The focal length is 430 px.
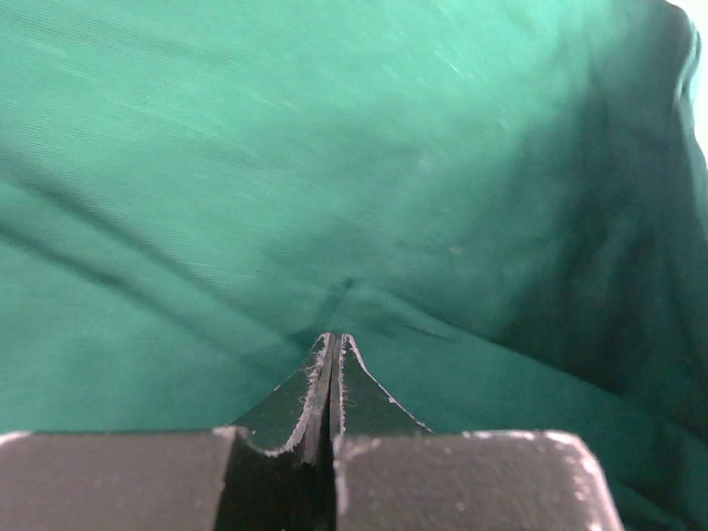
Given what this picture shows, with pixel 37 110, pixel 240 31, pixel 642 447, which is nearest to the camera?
pixel 37 110

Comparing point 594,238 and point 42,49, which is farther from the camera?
point 594,238

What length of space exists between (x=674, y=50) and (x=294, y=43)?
0.660ft

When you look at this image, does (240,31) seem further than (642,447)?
No

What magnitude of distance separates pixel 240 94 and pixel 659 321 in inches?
9.25

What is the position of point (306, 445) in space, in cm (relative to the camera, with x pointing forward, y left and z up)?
(6.3, 0.8, -2.6)

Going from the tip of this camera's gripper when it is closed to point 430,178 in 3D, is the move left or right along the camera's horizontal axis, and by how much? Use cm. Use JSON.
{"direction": "right", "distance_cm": 3.8}

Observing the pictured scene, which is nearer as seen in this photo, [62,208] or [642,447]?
[62,208]

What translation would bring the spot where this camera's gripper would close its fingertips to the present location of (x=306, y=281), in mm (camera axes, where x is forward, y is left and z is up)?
(20, 13, 20)

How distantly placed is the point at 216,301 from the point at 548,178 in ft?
0.529

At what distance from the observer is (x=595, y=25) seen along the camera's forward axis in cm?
21.5

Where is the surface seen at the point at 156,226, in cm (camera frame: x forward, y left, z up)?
(14.8, 7.1, 1.5)

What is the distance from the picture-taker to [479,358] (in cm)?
19.1

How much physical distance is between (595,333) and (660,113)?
0.396ft

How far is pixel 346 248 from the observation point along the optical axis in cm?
17.3

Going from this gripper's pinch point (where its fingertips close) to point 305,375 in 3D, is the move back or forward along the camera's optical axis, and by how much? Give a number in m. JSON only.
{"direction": "back", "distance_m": 0.044}

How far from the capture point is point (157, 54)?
150 millimetres

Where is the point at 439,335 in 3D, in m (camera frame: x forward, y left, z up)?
(0.189, -0.034, -0.029)

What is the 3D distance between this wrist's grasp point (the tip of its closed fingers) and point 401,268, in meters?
0.048

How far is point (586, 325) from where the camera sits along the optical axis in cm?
21.9

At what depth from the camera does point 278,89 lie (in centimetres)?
16.4

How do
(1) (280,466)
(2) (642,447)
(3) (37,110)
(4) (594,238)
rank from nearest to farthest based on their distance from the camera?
(1) (280,466) → (3) (37,110) → (2) (642,447) → (4) (594,238)

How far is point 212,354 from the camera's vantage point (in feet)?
0.506

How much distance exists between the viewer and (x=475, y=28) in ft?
0.628

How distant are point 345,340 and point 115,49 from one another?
0.126 meters

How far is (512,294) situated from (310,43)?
0.455 feet

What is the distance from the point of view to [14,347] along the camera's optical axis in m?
0.128
